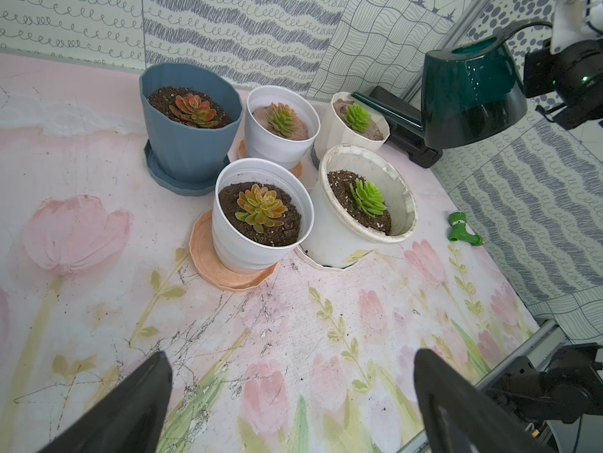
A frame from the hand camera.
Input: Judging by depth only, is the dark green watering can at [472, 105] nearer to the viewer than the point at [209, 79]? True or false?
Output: false
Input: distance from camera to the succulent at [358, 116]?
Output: 51.4 centimetres
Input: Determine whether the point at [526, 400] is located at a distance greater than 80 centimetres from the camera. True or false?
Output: false
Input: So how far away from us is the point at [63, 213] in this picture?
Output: 31.8 centimetres
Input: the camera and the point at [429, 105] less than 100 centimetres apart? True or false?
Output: true
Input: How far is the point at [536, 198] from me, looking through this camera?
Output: 66.1 centimetres
